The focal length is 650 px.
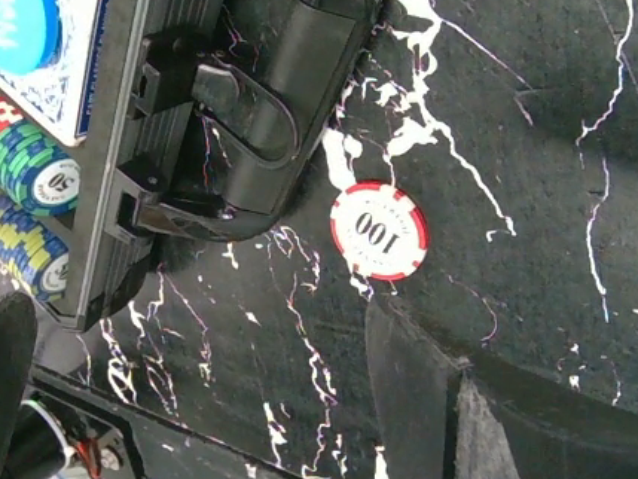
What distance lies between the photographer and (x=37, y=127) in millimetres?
264

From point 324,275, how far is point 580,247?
10.3 centimetres

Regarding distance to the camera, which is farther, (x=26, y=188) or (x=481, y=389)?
(x=26, y=188)

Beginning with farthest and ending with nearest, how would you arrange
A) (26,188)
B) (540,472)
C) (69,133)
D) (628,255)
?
1. (26,188)
2. (69,133)
3. (628,255)
4. (540,472)

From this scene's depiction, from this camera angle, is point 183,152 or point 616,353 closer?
point 616,353

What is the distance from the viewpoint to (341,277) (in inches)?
10.77

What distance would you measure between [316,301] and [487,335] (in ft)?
0.247

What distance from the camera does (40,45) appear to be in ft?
0.667

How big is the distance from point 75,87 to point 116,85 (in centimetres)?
1.8

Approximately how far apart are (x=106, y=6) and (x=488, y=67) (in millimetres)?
126

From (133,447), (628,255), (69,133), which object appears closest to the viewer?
(628,255)

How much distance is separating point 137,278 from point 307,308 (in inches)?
3.84

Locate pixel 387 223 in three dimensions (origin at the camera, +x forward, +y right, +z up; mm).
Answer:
(246, 24, 6)

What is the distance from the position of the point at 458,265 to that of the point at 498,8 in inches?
3.50

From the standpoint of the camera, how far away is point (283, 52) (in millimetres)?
214

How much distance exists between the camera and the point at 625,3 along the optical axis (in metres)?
0.179

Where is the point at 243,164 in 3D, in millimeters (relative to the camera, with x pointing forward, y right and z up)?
(244, -30, 29)

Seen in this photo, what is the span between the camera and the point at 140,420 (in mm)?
434

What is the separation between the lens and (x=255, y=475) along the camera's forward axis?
1.242 ft

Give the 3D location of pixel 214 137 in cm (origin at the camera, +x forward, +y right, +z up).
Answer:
(28.0, -4.6, 4.5)

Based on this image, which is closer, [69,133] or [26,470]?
[69,133]

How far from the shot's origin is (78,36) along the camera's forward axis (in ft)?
0.701

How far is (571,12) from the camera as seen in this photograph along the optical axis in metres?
0.186
